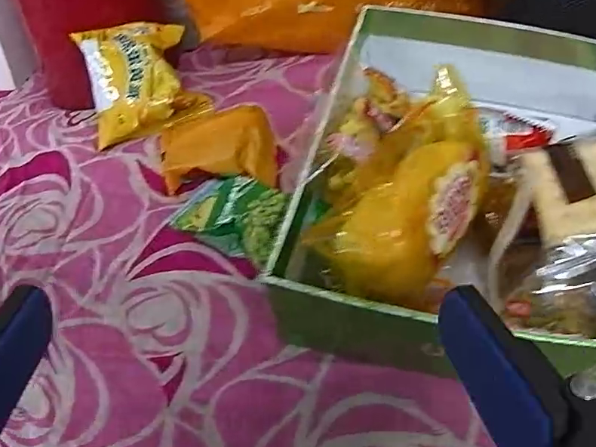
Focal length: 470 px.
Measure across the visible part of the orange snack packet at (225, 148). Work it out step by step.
Physical size ≈ 7.6 cm
Endpoints: (162, 152), (275, 145)
Size in the image = sqrt((275 - 162)^2 + (152 - 145)^2) = 113 px
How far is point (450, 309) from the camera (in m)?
0.099
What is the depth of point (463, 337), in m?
0.090
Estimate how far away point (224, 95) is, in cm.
36.5
